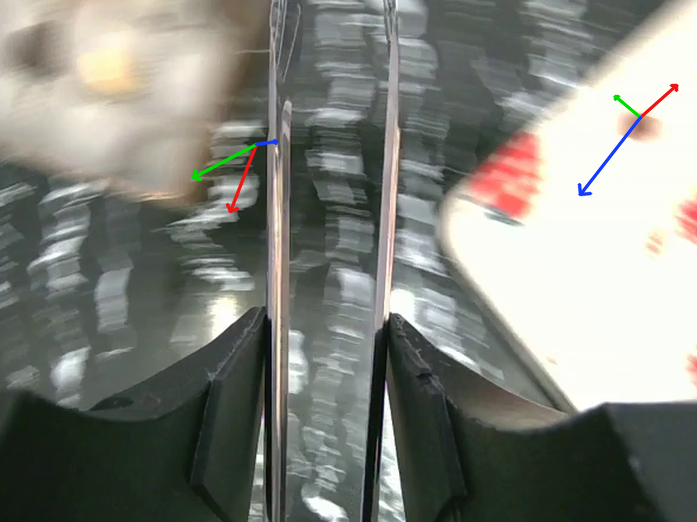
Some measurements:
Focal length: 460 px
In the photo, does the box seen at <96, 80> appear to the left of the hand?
Yes.
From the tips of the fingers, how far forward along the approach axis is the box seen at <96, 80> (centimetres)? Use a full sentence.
Depth-wise, along the approach, the box seen at <96, 80> lies in front of the fingers by 23.4 centimeters.
